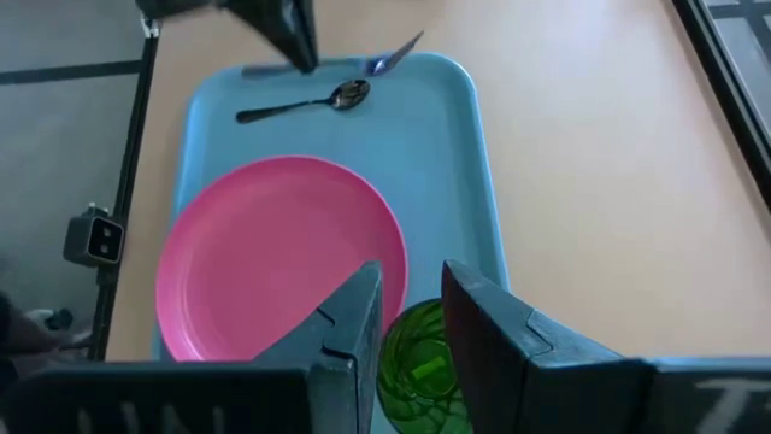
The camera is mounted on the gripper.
In the pointing direction, the distance still to close between the jaws and the spoon @ column 349, row 94 is 16 in.
The lateral shift required before the jaws line up with the spoon @ column 349, row 94 is 2 in to the left.
The axial distance from the jaws to the tray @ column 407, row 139 is 15 in.
